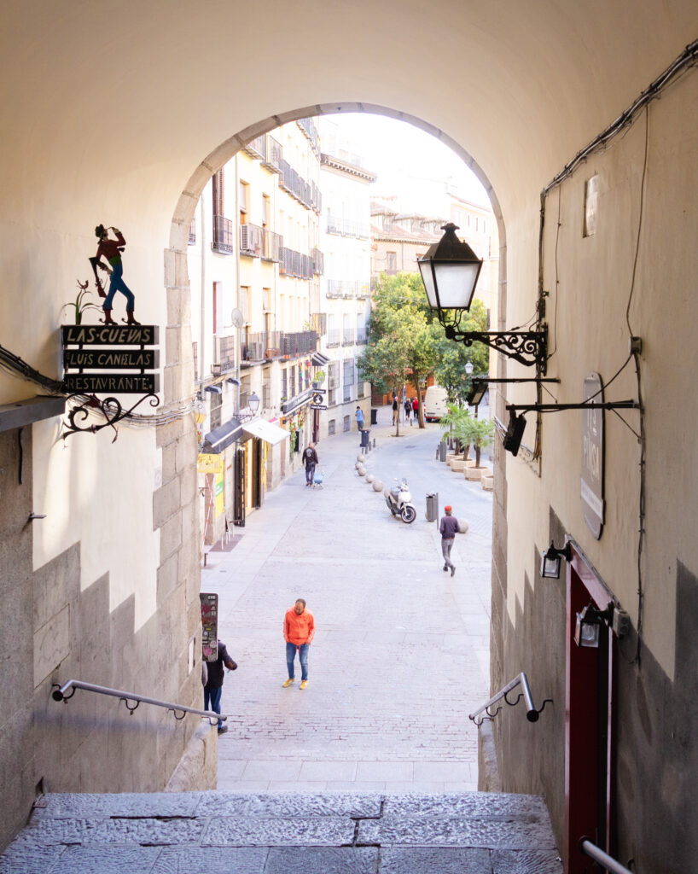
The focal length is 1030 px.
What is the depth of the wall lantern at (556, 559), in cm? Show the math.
Endpoints: (552, 542), (551, 579)
Actual size ≈ 21.2 cm
Apparent size = √((552 − 551)² + (579 − 542)²) = 37 px
Depth = focal length × actual size / apparent size = 1030 × 21.2 / 37 = 590.2 cm
